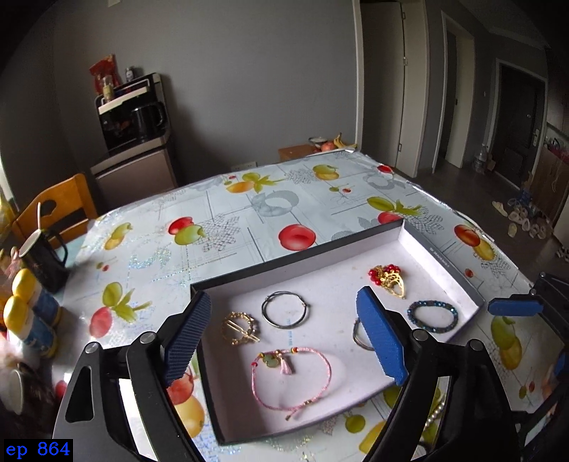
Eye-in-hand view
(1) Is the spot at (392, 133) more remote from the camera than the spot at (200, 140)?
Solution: Yep.
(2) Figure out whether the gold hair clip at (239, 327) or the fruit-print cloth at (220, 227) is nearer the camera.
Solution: The gold hair clip.
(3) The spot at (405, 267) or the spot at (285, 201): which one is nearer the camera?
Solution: The spot at (405, 267).
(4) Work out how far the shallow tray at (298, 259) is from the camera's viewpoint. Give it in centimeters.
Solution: About 25.4cm.
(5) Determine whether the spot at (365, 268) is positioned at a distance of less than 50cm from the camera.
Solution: Yep.
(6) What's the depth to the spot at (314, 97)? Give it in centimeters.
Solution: About 123.7cm.
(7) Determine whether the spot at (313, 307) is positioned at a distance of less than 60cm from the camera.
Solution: Yep.
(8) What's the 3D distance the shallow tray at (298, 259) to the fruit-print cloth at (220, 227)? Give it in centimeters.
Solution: About 17.2cm.
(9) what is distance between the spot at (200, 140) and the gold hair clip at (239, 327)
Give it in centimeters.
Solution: About 122.6cm.
